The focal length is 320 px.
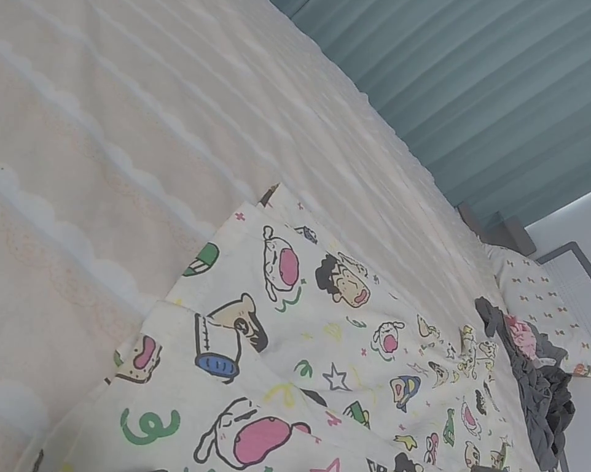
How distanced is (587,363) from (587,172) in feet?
3.793

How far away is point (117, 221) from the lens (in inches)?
6.86

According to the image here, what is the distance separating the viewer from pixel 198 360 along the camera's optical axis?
134 mm

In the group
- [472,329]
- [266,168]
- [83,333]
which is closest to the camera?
[83,333]

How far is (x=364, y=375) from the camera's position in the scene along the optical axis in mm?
239

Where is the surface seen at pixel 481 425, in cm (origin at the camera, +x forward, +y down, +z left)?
(34.9, 25.5, -26.6)

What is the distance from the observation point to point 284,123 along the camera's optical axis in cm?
43.8

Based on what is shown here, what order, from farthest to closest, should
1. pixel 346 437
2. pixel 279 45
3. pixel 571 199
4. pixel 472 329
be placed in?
1. pixel 571 199
2. pixel 279 45
3. pixel 472 329
4. pixel 346 437

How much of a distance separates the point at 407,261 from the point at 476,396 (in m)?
0.239

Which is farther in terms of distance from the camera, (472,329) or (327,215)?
(472,329)

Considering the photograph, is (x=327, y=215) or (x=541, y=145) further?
(x=541, y=145)

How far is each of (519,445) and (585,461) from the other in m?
0.670

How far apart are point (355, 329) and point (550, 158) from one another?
1.850 metres

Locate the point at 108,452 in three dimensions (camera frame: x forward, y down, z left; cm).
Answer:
(9.3, 7.7, 7.4)

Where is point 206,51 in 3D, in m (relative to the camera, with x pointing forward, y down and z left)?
(0.412, -0.252, 0.119)

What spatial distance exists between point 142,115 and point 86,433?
234mm

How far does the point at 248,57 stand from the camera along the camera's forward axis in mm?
505

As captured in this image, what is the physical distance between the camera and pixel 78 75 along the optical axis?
0.220 metres

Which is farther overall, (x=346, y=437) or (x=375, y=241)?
(x=375, y=241)

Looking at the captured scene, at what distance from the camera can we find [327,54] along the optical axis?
1.417 meters

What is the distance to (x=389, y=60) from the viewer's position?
138.3 cm

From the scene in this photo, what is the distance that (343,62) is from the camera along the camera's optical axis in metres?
1.426

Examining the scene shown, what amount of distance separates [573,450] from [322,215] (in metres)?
1.271
